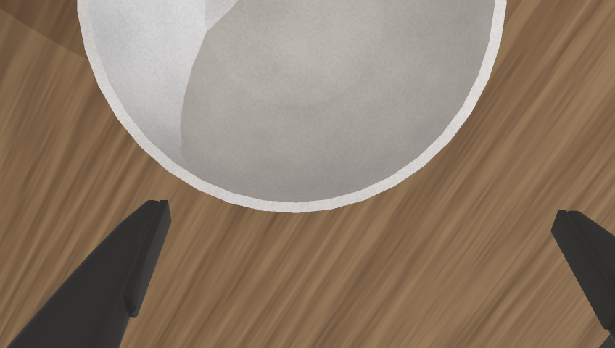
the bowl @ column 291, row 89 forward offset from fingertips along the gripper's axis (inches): 3
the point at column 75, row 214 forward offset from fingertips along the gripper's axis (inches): 3
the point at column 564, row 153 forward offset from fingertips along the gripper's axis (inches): 3
